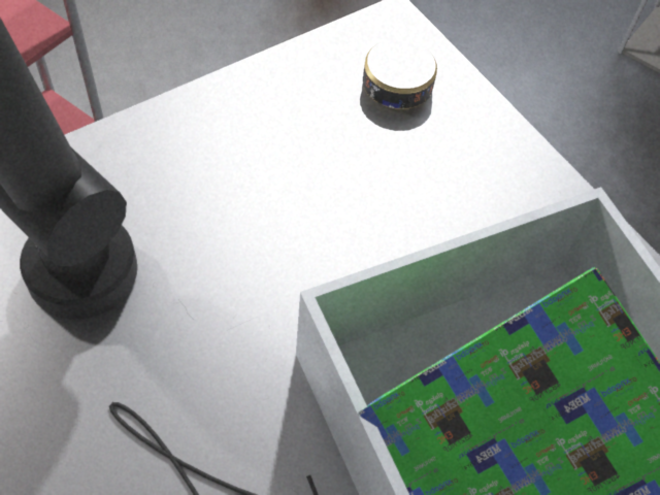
I'd like to know the distance between point [237, 367] and the can seen at [399, 73].
=> roughly 38.7 centimetres
Order point [530, 348] and the can seen at [399, 73] by distance to the camera: which is closest?
=> point [530, 348]
Estimate the camera's range to point [377, 293].
=> roughly 74.3 centimetres
Guess how far point [237, 367] is from the lens.
=> roughly 78.9 centimetres
